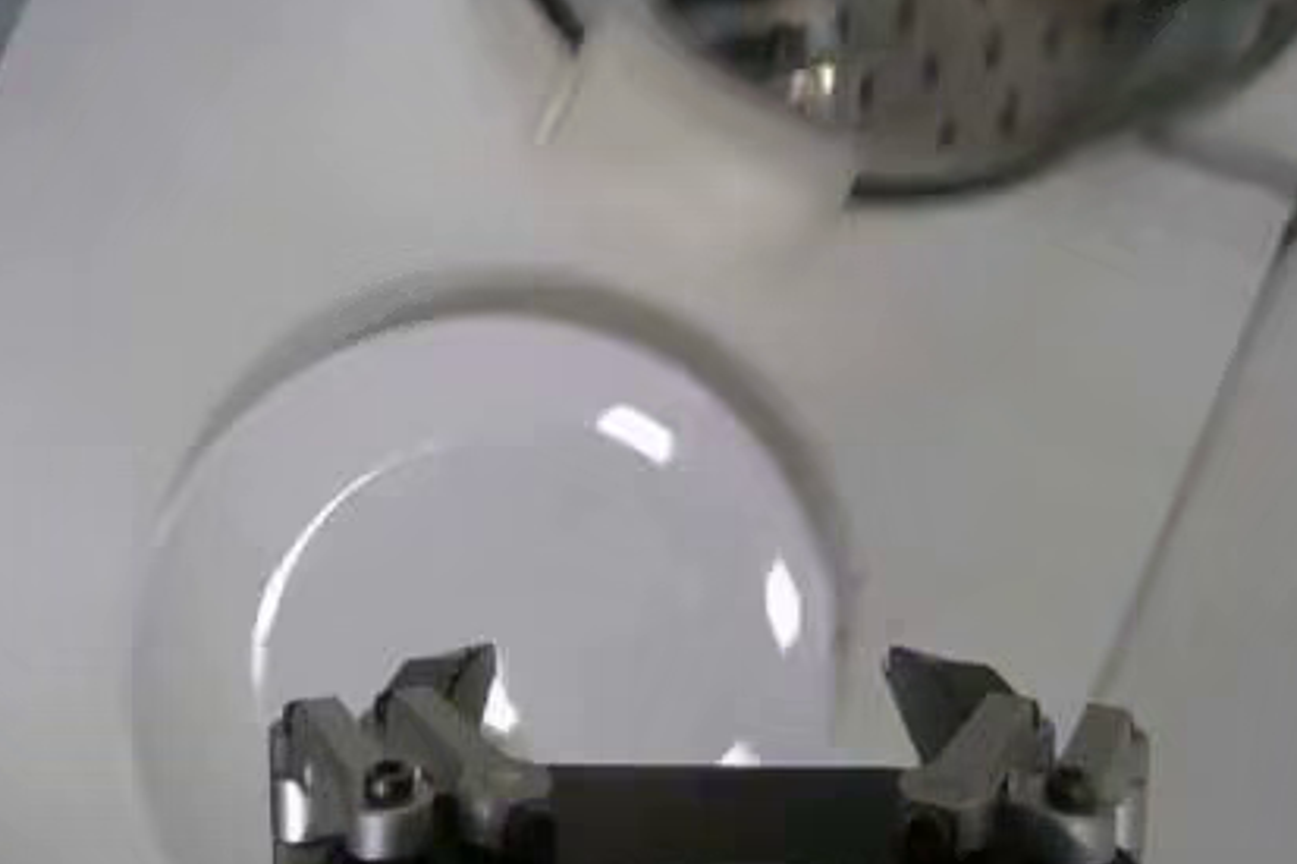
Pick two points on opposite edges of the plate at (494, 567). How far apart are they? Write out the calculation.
Real size ≈ 29.2 cm
Opposite edges: (136, 668), (792, 494)
Apparent size = √((792 − 136)² + (668 − 494)²) = 679 px
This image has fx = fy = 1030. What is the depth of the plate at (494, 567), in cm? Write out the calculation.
Distance = focal length × real size ÷ apparent size = 1030 × 29.2 ÷ 679 = 44.3 cm
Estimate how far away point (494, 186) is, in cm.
46.4
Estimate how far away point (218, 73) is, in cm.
44.2
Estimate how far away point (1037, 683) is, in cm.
52.5
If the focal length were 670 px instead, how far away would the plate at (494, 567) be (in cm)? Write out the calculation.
Distance = focal length × real size ÷ apparent size = 670 × 29.2 ÷ 679 = 28.8 cm
